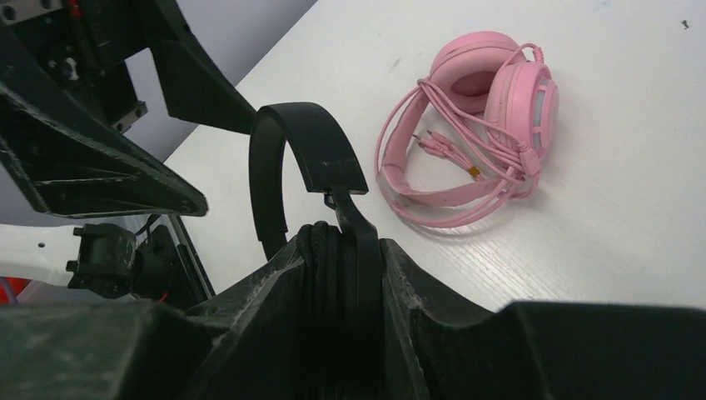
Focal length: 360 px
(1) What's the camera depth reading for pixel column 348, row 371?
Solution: 10.7 cm
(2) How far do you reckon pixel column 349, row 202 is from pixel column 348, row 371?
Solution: 5.7 cm
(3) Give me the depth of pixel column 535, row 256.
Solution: 35.6 cm
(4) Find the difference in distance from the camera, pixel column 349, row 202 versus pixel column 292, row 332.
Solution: 2.9 cm
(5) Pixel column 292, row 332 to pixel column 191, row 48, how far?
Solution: 20.4 cm
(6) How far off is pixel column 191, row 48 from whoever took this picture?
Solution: 23.1 cm
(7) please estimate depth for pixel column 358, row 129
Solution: 51.8 cm
